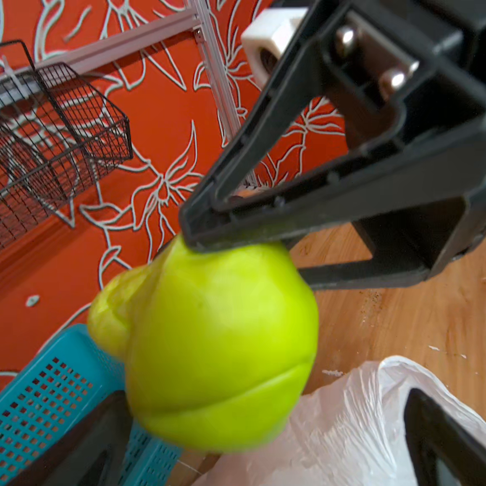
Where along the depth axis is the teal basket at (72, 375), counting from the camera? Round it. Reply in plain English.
The teal basket at (72, 375) appears at a camera distance of 43 centimetres.
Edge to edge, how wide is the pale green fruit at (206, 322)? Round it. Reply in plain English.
In reality, the pale green fruit at (206, 322) is 6 centimetres wide.
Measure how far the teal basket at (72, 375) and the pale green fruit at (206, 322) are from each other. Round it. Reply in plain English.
The Euclidean distance from the teal basket at (72, 375) to the pale green fruit at (206, 322) measures 49 centimetres.
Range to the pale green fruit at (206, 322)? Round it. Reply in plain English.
The range from the camera to the pale green fruit at (206, 322) is 7 centimetres.
